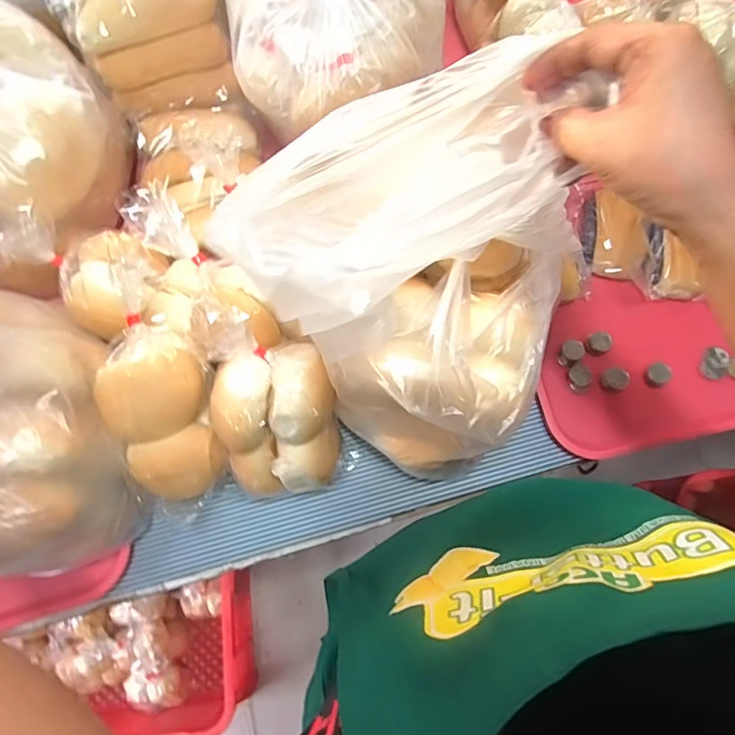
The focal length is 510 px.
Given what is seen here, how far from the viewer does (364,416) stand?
0.431 m

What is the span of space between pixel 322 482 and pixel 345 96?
358 mm

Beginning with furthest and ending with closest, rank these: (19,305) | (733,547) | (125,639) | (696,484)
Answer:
(125,639)
(696,484)
(19,305)
(733,547)

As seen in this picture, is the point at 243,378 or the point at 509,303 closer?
the point at 509,303

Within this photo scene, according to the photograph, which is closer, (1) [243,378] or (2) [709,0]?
(1) [243,378]

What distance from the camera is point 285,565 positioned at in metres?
1.287

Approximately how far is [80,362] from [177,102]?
326 millimetres

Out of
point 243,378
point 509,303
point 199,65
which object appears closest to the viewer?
point 509,303

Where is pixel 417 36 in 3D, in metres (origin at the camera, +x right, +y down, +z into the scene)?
(0.049, -0.314, 0.486)

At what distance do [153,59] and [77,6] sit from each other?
74mm

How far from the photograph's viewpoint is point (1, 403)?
384mm

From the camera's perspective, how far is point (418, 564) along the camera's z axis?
1.078 feet

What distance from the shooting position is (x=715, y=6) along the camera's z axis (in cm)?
48.2

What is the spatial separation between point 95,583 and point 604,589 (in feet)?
1.585

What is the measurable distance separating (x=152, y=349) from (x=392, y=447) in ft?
0.710

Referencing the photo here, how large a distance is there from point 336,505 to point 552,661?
37.7 centimetres

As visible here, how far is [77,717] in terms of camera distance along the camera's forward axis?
0.274 metres

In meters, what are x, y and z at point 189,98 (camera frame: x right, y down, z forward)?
(-0.198, -0.302, 0.585)

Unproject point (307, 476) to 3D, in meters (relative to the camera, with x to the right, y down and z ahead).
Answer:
(-0.054, 0.100, 0.466)

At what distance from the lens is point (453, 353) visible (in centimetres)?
33.9

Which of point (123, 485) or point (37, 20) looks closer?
point (123, 485)

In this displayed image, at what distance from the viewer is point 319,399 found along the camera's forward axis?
43.2 centimetres

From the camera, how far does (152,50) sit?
21.53 inches
